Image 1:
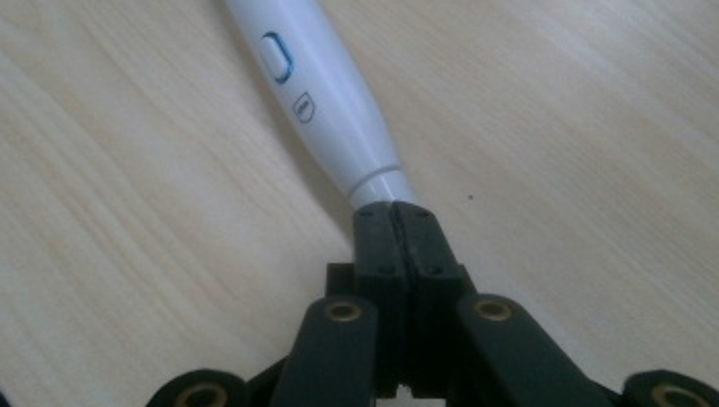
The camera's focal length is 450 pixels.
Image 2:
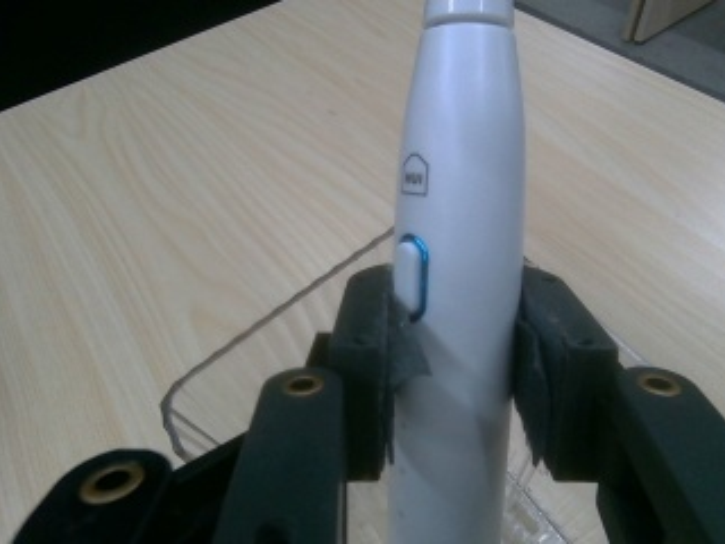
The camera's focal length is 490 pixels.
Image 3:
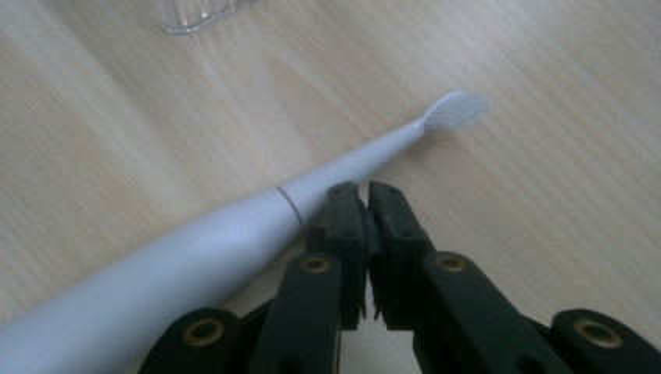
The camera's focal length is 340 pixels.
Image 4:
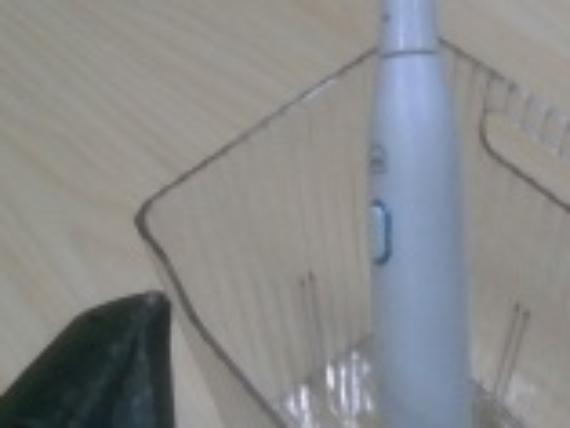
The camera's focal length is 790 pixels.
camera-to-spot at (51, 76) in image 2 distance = 49.2 cm
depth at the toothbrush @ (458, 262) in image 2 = 8.3 cm
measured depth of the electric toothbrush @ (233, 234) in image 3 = 9.0 cm
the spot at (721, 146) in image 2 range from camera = 28.9 cm
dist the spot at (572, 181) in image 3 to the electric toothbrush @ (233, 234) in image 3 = 15.0 cm
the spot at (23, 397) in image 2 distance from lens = 25.0 cm
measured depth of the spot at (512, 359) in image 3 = 4.7 cm
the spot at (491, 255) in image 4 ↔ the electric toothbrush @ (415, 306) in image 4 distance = 4.3 cm
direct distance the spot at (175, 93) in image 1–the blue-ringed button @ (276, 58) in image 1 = 4.3 cm
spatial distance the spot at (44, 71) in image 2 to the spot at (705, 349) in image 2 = 57.8 cm
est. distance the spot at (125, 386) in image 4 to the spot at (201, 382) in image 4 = 19.7 cm
